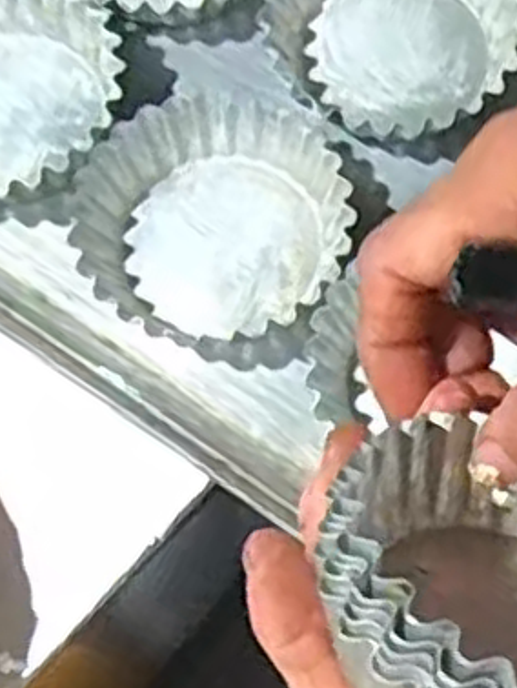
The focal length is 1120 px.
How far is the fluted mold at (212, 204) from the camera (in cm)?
42.1
